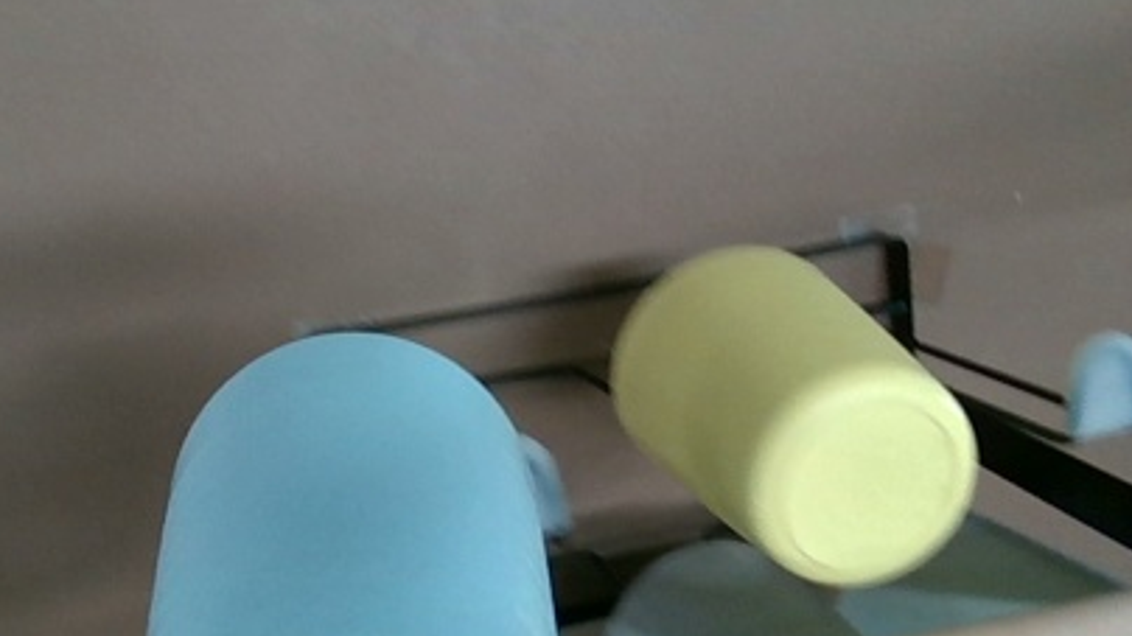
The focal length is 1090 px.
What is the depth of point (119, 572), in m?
0.40
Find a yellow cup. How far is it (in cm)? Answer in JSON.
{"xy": [760, 385], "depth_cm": 27.1}
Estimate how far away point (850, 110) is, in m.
0.41
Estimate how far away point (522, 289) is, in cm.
40.1
